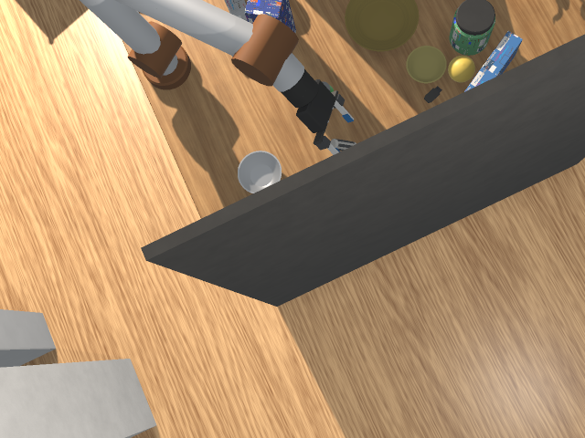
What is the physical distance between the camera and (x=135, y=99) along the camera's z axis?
2.442 metres

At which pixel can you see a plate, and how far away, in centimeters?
(381,23), 155.5 centimeters

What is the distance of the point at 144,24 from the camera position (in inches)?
55.59

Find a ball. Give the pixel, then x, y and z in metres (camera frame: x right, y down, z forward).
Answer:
(462, 68), at (0.356, -0.316, 1.463)

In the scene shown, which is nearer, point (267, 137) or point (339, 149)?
point (339, 149)

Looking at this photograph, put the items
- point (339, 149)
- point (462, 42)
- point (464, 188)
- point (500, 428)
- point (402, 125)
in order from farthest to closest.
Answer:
point (500, 428) → point (464, 188) → point (462, 42) → point (339, 149) → point (402, 125)

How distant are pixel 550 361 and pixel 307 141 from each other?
1142 millimetres

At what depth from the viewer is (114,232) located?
2.367 meters

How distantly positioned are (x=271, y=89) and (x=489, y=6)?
19.33 inches

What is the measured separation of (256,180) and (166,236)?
0.574m

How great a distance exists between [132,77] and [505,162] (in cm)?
142.5

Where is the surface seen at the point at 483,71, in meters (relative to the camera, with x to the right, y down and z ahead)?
(0.390, -0.301, 1.419)

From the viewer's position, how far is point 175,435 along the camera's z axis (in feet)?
7.303

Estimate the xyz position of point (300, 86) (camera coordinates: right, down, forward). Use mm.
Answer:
(13, -231, 1210)

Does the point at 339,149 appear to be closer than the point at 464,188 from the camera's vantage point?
Yes

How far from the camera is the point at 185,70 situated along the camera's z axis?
1560 millimetres

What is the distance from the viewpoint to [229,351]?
7.388ft

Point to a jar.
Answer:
[472, 26]

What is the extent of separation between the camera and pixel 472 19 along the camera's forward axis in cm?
141.8

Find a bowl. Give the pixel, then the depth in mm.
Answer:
(259, 171), 1529 mm

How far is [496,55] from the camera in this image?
1.422 metres
